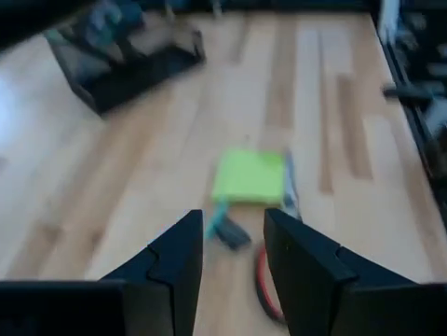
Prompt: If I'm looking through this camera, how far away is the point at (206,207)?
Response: 31.7 cm

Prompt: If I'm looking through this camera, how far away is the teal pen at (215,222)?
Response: 30.2 cm

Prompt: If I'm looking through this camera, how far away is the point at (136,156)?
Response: 37.3 cm

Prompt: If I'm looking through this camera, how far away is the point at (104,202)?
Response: 32.6 cm

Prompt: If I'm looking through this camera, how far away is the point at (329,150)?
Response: 36.8 cm

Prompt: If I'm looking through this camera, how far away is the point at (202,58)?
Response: 51.9 cm

